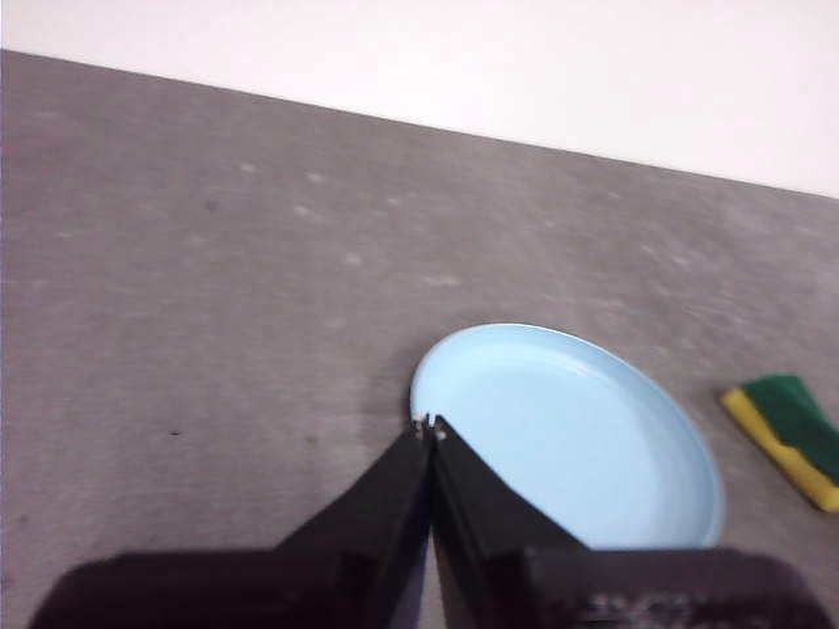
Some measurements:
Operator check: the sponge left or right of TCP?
right
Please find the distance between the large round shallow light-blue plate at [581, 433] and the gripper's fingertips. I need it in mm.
311 millimetres
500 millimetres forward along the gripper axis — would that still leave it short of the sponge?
no
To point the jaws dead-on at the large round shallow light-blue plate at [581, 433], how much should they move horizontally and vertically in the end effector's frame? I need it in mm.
right: 104 millimetres; down: 149 millimetres
